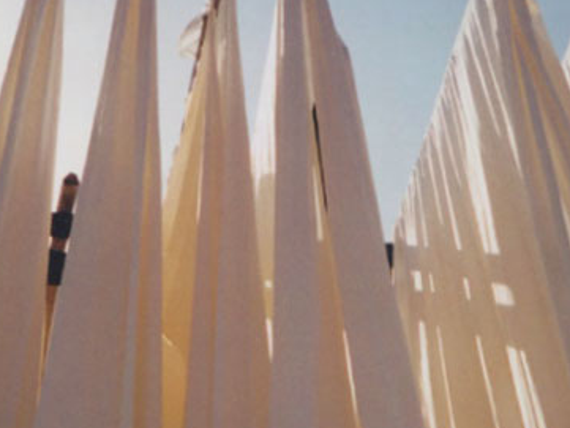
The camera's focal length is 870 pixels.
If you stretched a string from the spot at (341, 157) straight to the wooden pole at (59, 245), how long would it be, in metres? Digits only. 1.23
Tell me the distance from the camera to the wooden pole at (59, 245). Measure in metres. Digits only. 3.20
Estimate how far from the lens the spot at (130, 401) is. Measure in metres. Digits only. 2.04
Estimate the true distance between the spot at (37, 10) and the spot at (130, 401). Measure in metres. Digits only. 1.51
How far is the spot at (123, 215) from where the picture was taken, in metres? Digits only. 2.35
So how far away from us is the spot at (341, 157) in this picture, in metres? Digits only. 2.49
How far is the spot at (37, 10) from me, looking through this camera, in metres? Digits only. 2.85
